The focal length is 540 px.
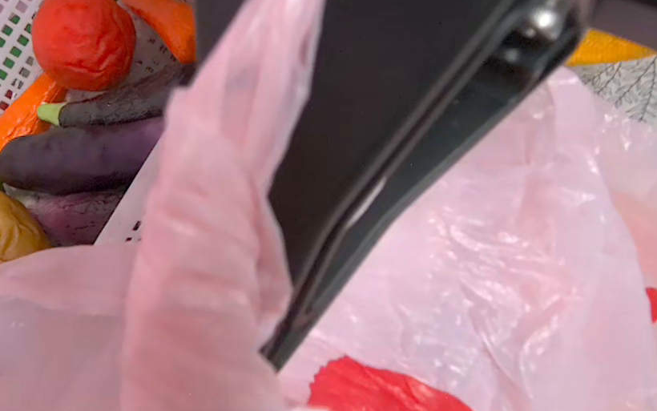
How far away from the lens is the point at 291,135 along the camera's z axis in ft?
0.20

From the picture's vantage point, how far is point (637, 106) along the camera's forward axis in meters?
0.29

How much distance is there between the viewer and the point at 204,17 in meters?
0.06

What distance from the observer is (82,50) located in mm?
357

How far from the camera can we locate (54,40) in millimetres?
353

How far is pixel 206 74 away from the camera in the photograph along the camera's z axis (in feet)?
0.18

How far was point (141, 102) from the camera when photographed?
354 millimetres
